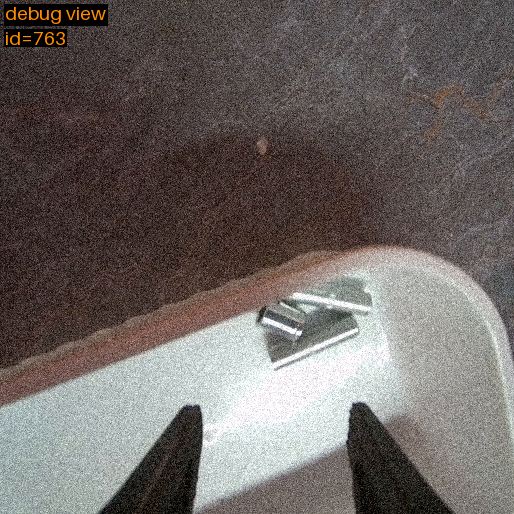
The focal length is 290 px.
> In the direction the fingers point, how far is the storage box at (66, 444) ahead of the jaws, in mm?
25 mm.
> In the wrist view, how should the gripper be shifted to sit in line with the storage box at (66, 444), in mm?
Left 102 mm, down 54 mm.
